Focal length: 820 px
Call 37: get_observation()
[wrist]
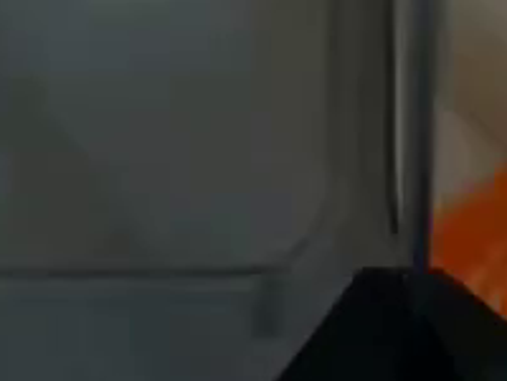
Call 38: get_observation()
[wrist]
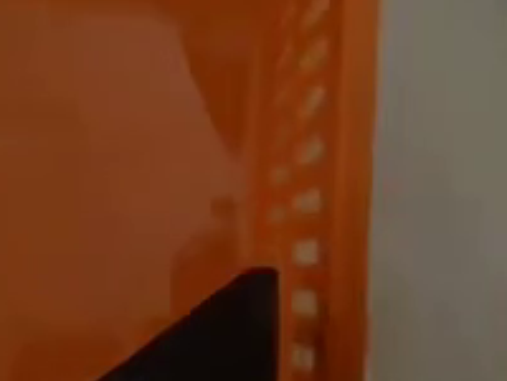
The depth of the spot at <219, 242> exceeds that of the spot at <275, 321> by 65 mm.
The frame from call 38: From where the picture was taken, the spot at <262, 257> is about 161 mm away.
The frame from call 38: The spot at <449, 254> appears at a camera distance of 167 mm.
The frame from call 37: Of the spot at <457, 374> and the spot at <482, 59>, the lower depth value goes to the spot at <457, 374>.
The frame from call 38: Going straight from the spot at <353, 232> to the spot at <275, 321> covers 18 mm.
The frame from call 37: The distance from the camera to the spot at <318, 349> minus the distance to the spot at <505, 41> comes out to -154 mm.
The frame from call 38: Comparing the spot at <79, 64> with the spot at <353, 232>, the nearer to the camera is the spot at <353, 232>.
